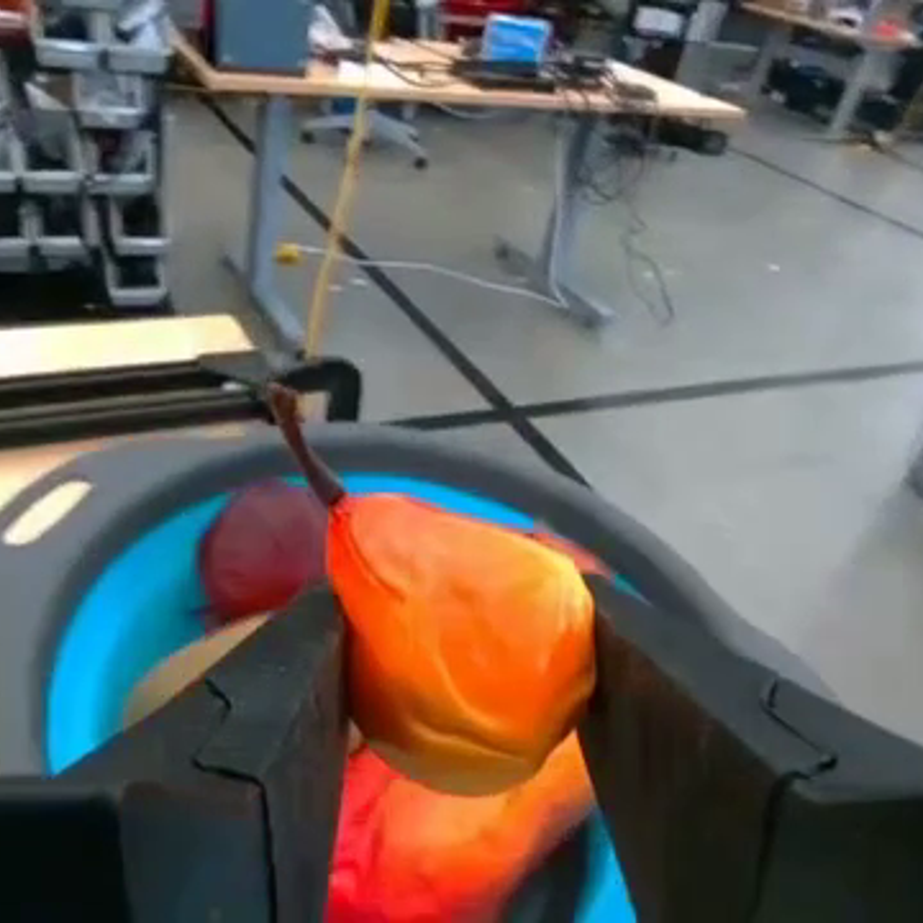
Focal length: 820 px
Q1. Would a block dropped immediately to the image-right of the dark red ball at (260, 547) crowd the space between the dark red ball at (260, 547) and the small orange fruit at (457, 642)?
a: no
b: yes
A1. b

Q2. Which side of the frame, right or left, holds the dark red ball at (260, 547)?
a: right
b: left
A2. b

Q3. Would the dark red ball at (260, 547) need a longer hook than the small orange fruit at (457, 642) to pull it in to the camera?
a: yes
b: no
A3. a

